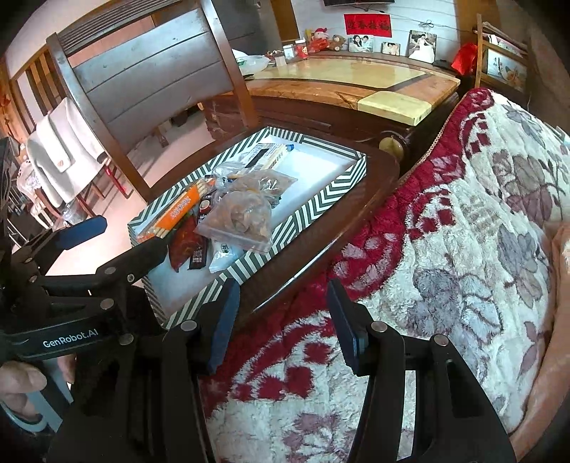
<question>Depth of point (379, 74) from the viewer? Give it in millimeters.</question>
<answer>It's 650 millimeters away.</answer>
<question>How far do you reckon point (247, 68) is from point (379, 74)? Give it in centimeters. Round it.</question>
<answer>About 73 centimeters.</answer>
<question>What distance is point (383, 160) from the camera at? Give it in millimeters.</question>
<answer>319 millimeters, roughly.</answer>
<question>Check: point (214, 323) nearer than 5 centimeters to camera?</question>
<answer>Nope.</answer>
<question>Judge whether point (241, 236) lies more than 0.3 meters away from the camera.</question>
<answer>Nope.</answer>
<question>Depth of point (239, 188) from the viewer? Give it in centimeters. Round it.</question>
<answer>Depth: 25 centimeters.</answer>
